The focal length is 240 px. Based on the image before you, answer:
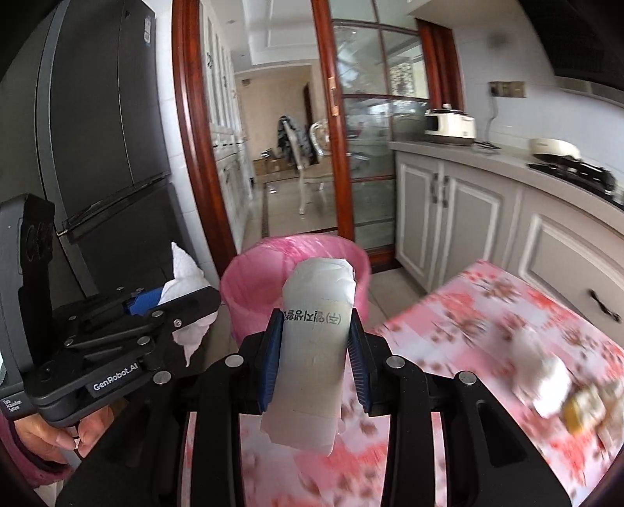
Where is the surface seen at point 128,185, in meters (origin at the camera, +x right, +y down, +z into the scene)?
(-0.609, -0.239, 0.590)

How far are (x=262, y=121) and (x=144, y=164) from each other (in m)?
4.839

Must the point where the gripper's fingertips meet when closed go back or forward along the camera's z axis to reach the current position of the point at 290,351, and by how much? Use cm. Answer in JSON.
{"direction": "back", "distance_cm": 3.7}

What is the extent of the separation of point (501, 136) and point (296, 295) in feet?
4.588

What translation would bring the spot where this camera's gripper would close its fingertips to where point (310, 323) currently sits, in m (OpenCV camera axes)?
(-0.003, -0.011, -0.038)

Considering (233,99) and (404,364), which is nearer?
(404,364)

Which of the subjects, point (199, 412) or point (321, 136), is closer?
point (199, 412)

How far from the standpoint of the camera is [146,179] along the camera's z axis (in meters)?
0.714

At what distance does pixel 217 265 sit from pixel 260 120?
4.663m

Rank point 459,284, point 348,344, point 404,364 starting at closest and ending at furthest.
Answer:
point 404,364
point 348,344
point 459,284

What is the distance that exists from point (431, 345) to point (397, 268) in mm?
1251

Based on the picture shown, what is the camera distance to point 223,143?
1.666 metres

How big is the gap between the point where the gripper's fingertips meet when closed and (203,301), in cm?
6.9

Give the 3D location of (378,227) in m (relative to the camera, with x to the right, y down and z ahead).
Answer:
(0.413, -0.197, 1.498)

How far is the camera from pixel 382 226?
1.499 m

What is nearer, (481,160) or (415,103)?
(481,160)

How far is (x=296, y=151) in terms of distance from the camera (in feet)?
7.519

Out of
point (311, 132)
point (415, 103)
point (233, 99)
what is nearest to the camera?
point (415, 103)

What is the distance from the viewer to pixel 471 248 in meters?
0.724

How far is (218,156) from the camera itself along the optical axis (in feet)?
4.740

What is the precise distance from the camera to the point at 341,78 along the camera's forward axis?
101.4cm

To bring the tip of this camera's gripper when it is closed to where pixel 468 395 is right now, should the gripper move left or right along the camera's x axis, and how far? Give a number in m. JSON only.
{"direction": "right", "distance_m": 0.045}

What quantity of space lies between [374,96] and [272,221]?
1.743 m

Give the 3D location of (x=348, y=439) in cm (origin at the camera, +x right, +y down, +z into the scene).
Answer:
(3.5, 18.7, 19.5)

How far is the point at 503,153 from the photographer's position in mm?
743

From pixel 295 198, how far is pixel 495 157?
113.08 inches

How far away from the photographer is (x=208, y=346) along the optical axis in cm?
107.0
